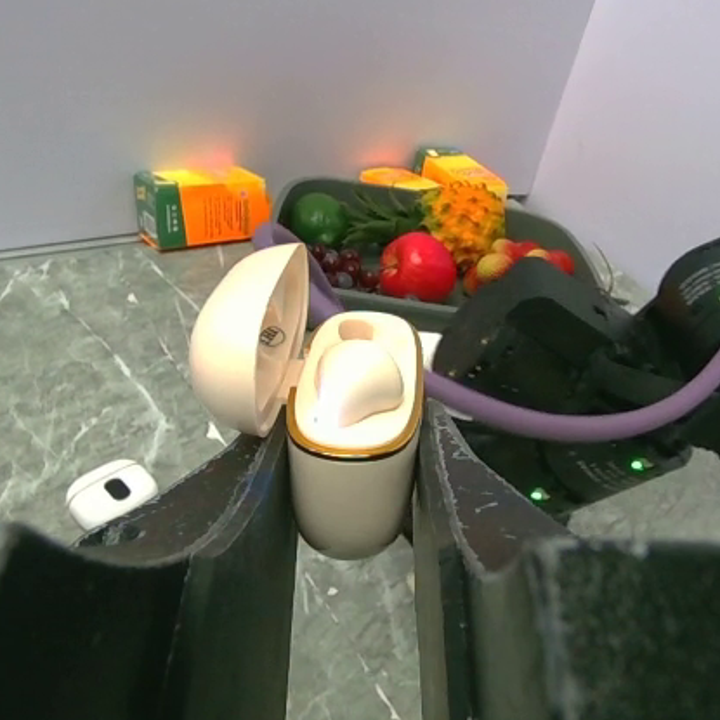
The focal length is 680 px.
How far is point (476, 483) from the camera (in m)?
0.10
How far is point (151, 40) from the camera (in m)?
0.66
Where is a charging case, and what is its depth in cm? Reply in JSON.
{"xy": [252, 365], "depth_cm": 10.2}
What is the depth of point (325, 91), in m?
0.80
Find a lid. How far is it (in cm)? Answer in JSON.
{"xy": [248, 330], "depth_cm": 10.3}
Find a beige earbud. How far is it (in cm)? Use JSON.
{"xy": [361, 386], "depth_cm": 11.0}
